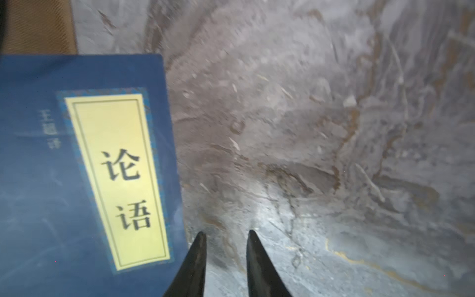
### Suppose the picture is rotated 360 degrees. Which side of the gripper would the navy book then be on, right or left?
Left

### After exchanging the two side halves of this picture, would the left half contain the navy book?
No

